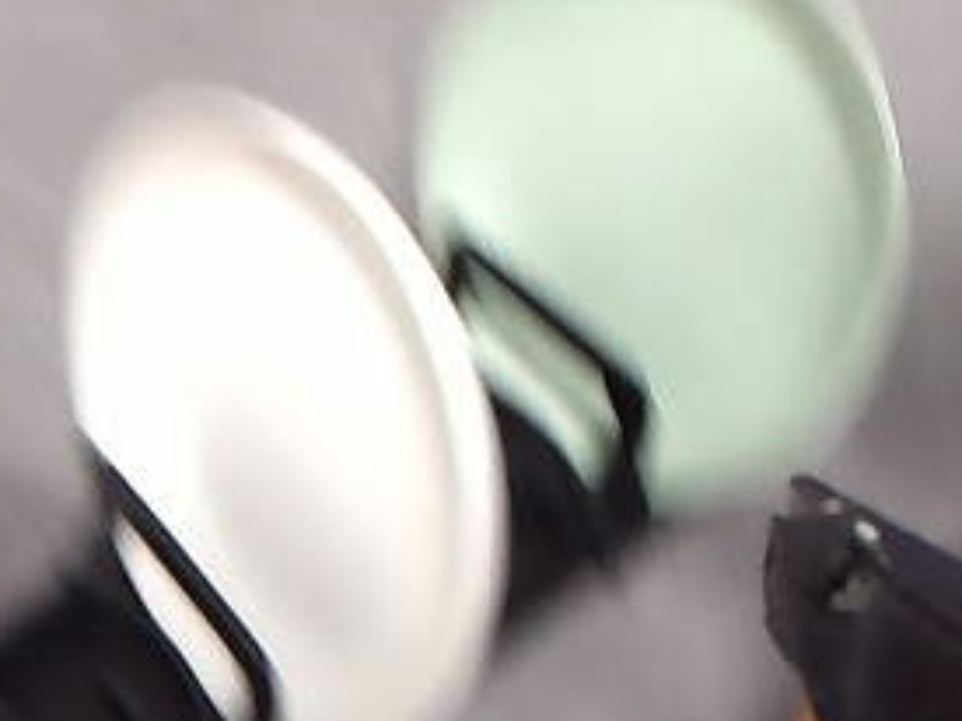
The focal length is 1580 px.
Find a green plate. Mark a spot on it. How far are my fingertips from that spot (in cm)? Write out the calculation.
Where the fingertips would meet: pixel (312, 537), depth ~ 13.3 cm
Green plate: pixel (655, 127), depth ~ 58.2 cm
Forward = object depth - fingertip depth = 58.2 - 13.3 = 44.9 cm
Right of the fingertips ~ 12.6 cm
Down from the fingertips ~ -5.9 cm
Total distance = sqrt(forward**2 + right**2 + down**2) = sqrt(44.9**2 + 12.6**2 + (-5.9)**2) = 47.0 cm
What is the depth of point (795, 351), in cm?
53.2
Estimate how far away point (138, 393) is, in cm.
55.4
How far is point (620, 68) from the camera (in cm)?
58.9
